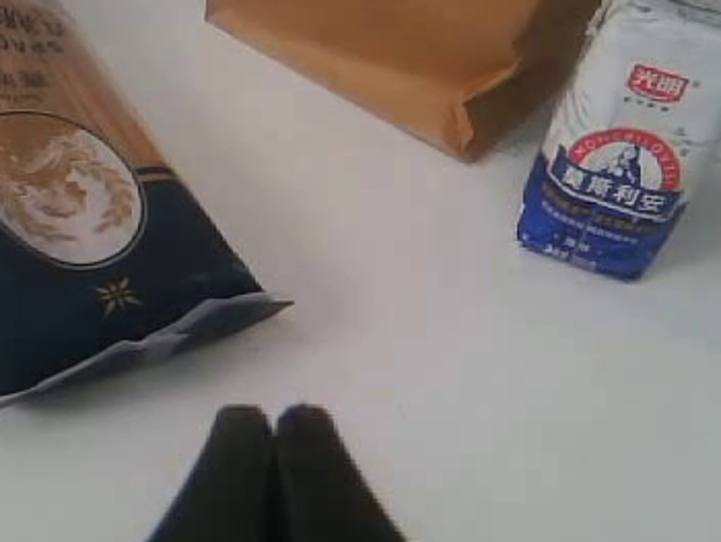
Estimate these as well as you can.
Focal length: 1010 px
Of point x=425, y=170 and the spaghetti packet located at x=17, y=155, the camera is farther from point x=425, y=170.
Checking point x=466, y=487 against point x=499, y=62, the farther from the camera turns out to be point x=499, y=62.
From the lens, point x=518, y=233 is about 38.0 centimeters away.
The distance from the camera to point x=460, y=326 is 34.4 centimeters.
By my estimate, point x=145, y=104 is 39.7 centimeters from the camera.
Measured from the camera, point x=134, y=223 is 31.3 centimeters away.
